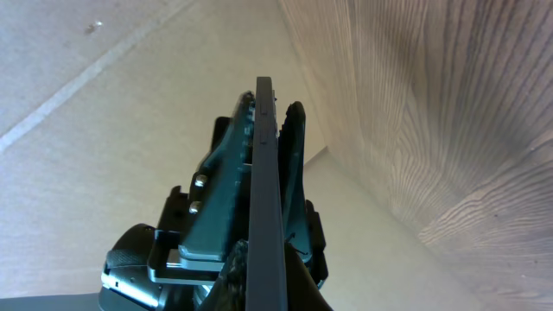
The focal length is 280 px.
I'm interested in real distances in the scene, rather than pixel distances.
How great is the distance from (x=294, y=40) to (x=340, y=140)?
32.7cm

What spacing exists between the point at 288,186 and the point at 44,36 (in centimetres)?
33.7

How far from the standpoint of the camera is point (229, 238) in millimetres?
137

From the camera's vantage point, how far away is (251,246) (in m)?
0.067

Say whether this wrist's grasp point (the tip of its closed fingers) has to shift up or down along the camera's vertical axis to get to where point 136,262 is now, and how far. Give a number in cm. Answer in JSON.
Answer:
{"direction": "down", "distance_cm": 4.7}

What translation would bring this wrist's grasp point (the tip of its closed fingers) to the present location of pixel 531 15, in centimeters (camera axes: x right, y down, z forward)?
(15.4, -11.8, 7.2)

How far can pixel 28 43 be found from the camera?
0.971 ft

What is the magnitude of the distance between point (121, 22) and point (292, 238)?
1.111 feet

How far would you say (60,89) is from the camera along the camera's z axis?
345 mm

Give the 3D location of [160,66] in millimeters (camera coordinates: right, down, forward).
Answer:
(-164, -127, 402)

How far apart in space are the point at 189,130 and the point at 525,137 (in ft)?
1.545

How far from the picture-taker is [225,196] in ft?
0.425

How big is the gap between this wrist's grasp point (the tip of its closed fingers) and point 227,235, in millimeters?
47

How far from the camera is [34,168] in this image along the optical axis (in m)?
0.397

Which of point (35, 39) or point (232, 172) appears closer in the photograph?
point (232, 172)

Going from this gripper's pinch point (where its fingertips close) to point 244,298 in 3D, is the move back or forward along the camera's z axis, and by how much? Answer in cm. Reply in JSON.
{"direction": "back", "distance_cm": 3.7}

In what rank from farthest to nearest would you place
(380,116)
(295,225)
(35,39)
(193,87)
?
(193,87) → (380,116) → (35,39) → (295,225)

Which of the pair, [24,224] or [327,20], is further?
[24,224]

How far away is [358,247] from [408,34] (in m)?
0.725

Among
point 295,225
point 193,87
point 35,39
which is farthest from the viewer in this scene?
point 193,87

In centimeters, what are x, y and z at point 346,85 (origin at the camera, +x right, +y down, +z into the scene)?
(11.7, -11.1, 45.7)

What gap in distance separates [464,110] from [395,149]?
0.686ft

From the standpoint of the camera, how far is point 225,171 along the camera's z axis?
5.02 inches

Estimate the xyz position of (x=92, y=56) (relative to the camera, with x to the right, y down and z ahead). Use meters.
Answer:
(-0.223, -0.120, 0.340)

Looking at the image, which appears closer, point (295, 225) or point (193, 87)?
point (295, 225)

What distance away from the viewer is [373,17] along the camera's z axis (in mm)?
281

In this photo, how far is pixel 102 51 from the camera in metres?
0.343
